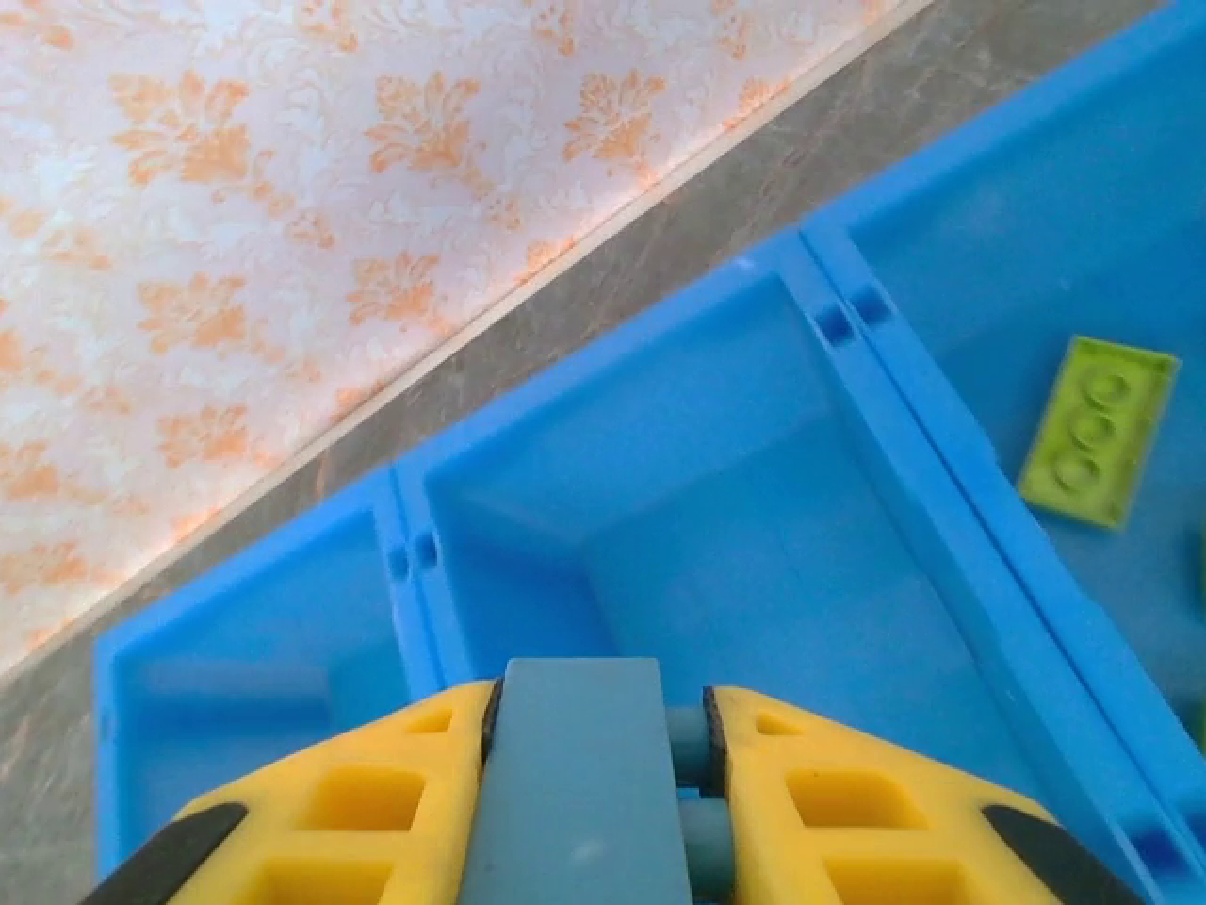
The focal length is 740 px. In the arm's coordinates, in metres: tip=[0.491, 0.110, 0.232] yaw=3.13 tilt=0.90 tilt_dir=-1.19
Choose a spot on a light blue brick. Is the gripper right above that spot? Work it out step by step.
Light blue brick: at (575, 792)
Spot straight below the gripper: (613, 723)
Gap right in the image ≈ 0.007 m (measured parallel to the ground, though from here the point appears left of the landing spot)
Gap up in the image ≈ -0.006 m
Image right, in the arm's axes = (cos(yaw), sin(yaw)) = (cos(3.13), sin(3.13)) = (-1.000, 0.012)
Image up, in the arm's axes = (-sin(yaw), cos(yaw)) = (-0.012, -1.000)
Move = gap right * image right + gap up * image up = 0.007 * (-1.000, 0.012) + (-0.006) * (-0.012, -1.000) = (-0.007, 0.006) m
Target = tip + move = (0.491, 0.110) + (-0.007, 0.006) = (0.484, 0.116) m
Distance to move = sqrt((-0.007)^2 + 0.006^2) = 0.009 m
Lined up (within 0.02 m)? 0.009 < 0.02, so yes
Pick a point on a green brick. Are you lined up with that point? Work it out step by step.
Green brick: at (1097, 430)
Spot straight below the gripper: (613, 723)
Gap right in the image ≈ 0.093 m
Gap up in the image ≈ 0.095 m
Image right, in the arm's axes = (cos(yaw), sin(yaw)) = (cos(3.13), sin(3.13)) = (-1.000, 0.012)
Image up, in the arm's axes = (-sin(yaw), cos(yaw)) = (-0.012, -1.000)
Move = gap right * image right + gap up * image up = 0.093 * (-1.000, 0.012) + 0.095 * (-0.012, -1.000) = (-0.094, -0.094) m
Target = tip + move = (0.491, 0.110) + (-0.094, -0.094) = (0.397, 0.016) m
Distance to move = sqrt((-0.094)^2 + (-0.094)^2) = 0.133 m
Lined up (within 0.02 m)? 0.133 >= 0.02, so no
